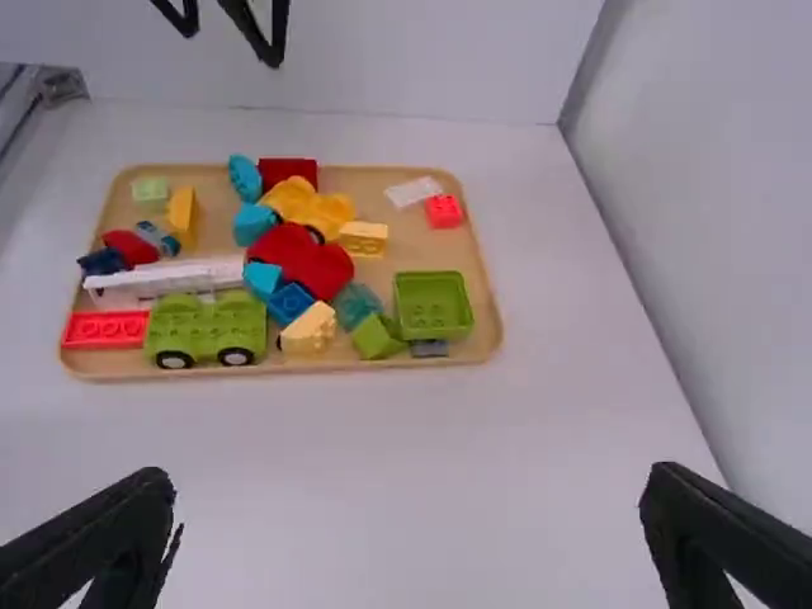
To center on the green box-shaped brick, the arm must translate right.
